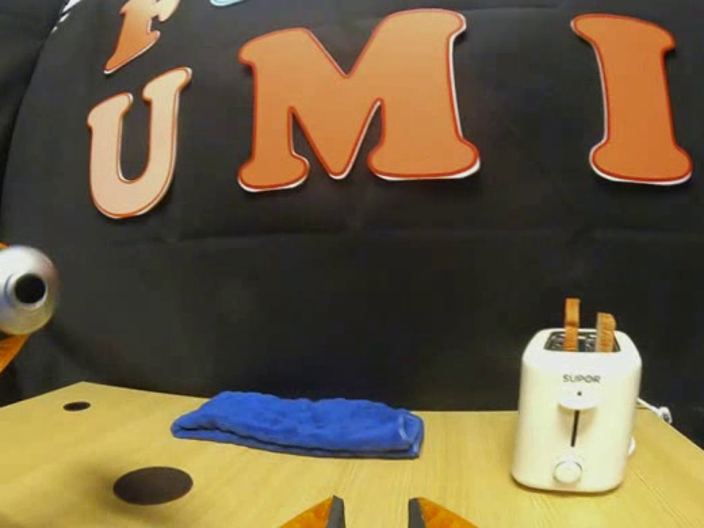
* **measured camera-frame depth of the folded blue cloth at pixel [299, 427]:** 55.6cm.
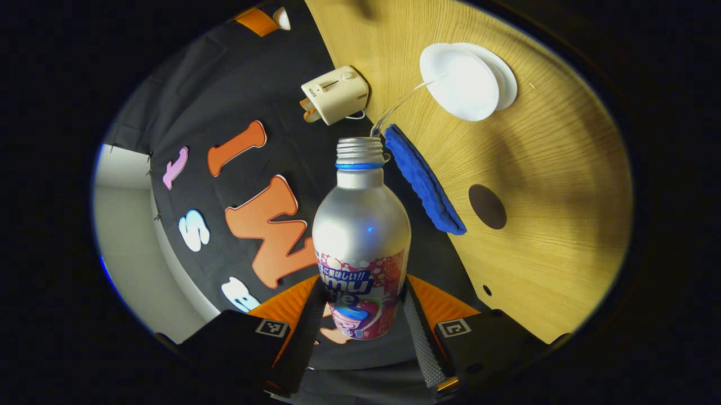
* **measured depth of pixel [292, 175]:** 55.4cm.
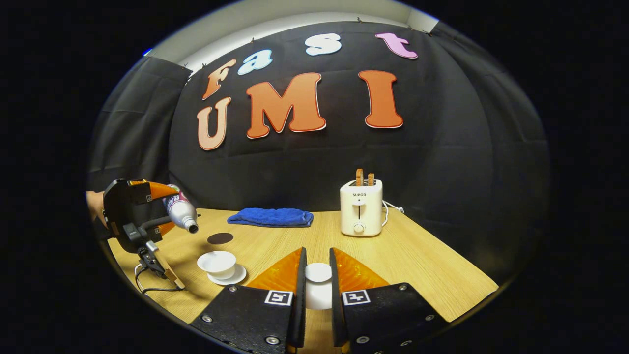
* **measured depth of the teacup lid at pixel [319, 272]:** 10.9cm.
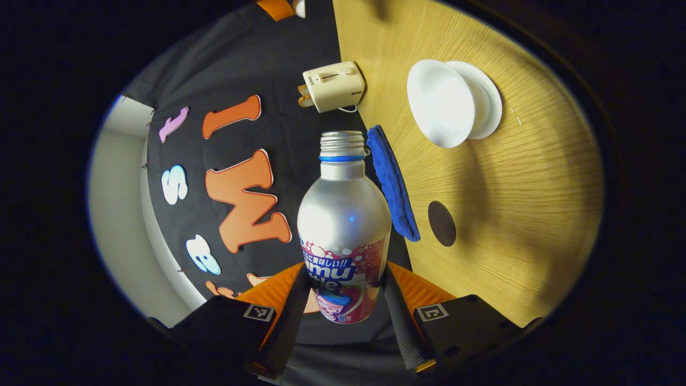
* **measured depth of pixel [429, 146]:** 23.6cm.
